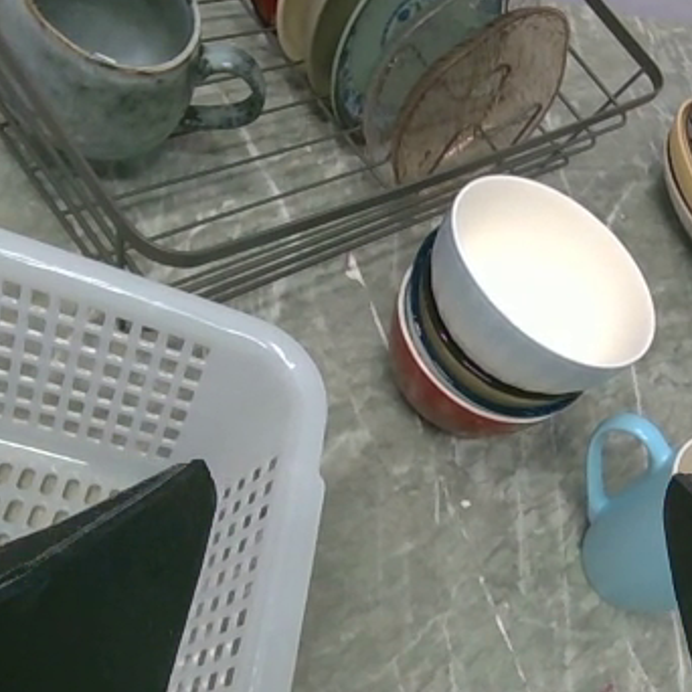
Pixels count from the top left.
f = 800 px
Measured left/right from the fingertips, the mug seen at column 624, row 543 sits ninety millimetres right.
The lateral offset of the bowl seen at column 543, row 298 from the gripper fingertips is forty-three millimetres right.
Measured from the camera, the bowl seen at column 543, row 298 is four hundred fifteen millimetres away.
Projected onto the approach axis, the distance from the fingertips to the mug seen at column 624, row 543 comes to one hundred thirty-three millimetres.
